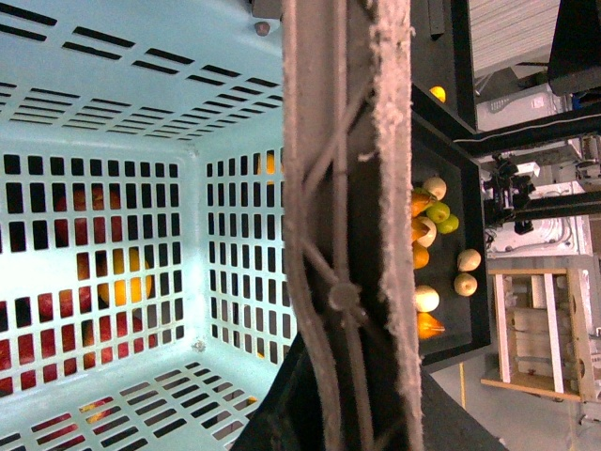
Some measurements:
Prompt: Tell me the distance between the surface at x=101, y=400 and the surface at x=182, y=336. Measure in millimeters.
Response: Approximately 83 mm.

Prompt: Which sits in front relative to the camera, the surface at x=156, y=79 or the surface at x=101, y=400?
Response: The surface at x=156, y=79.

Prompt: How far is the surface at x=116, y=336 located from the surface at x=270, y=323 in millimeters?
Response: Approximately 131 mm.

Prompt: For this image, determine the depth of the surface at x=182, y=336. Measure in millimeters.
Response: Approximately 358 mm.

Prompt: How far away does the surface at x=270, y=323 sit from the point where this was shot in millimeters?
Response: Approximately 313 mm.

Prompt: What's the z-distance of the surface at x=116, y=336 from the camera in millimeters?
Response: Approximately 315 mm.

